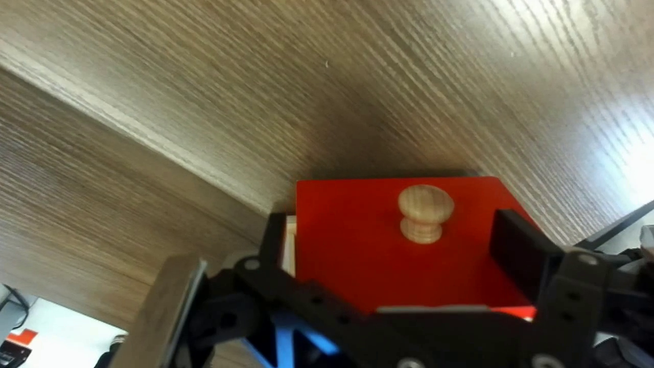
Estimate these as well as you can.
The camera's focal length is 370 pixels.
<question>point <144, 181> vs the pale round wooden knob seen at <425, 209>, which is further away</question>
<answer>point <144, 181></answer>
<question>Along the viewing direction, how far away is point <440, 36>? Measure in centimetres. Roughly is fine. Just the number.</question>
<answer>18</answer>
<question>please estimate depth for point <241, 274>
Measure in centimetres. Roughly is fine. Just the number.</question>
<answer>11</answer>
